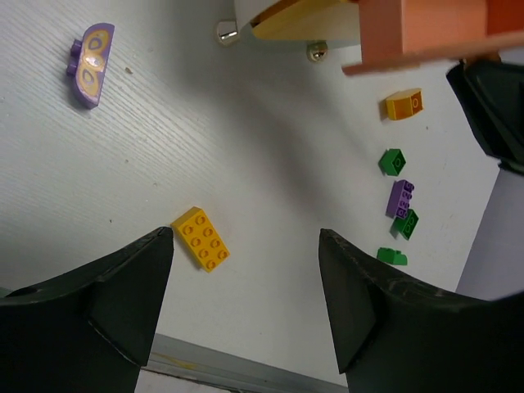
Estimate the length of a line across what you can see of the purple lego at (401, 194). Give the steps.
Actual span ~ 6.6 cm
Opposite edges: (395, 218), (405, 180)
Span in pixels = sqrt((405 - 395)**2 + (218 - 180)**2) = 39 px
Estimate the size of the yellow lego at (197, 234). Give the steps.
Actual span ~ 6.6 cm
Opposite edges: (184, 214), (218, 264)
Span in pixels = sqrt((218 - 184)**2 + (264 - 214)**2) = 60 px
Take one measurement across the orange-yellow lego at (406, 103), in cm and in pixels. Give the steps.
Actual span ~ 5.5 cm
Opposite edges: (386, 109), (422, 100)
Span in pixels = sqrt((422 - 386)**2 + (109 - 100)**2) = 37 px
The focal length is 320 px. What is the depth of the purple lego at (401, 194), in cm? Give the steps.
Depth = focal length * actual span / span in pixels = 320 * 6.6 / 39 = 54.2 cm
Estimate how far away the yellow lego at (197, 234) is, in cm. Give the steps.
Depth = focal length * actual span / span in pixels = 320 * 6.6 / 60 = 35.2 cm
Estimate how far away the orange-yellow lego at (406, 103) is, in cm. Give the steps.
Depth = focal length * actual span / span in pixels = 320 * 5.5 / 37 = 47.6 cm
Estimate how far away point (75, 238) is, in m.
0.28
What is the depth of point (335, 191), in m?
0.47
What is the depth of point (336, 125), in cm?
44.8
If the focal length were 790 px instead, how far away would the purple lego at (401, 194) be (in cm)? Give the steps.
Depth = focal length * actual span / span in pixels = 790 * 6.6 / 39 = 133.7 cm
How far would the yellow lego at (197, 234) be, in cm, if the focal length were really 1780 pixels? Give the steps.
Depth = focal length * actual span / span in pixels = 1780 * 6.6 / 60 = 195.8 cm
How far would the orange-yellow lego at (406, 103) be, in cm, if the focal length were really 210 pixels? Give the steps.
Depth = focal length * actual span / span in pixels = 210 * 5.5 / 37 = 31.2 cm
